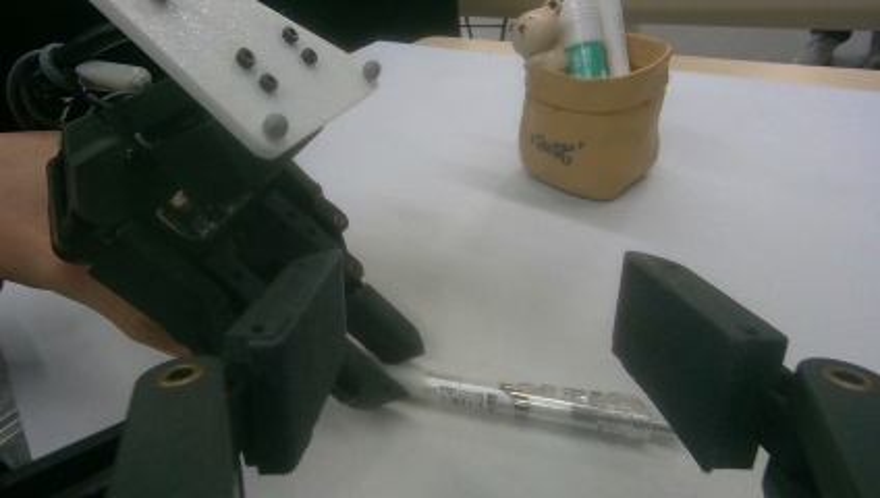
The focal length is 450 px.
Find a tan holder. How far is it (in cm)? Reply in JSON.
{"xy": [590, 119], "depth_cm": 24.1}
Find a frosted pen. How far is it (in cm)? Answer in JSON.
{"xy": [607, 411], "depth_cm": 16.4}
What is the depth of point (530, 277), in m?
0.236
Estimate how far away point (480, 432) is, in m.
0.176
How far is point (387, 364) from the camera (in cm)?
19.9
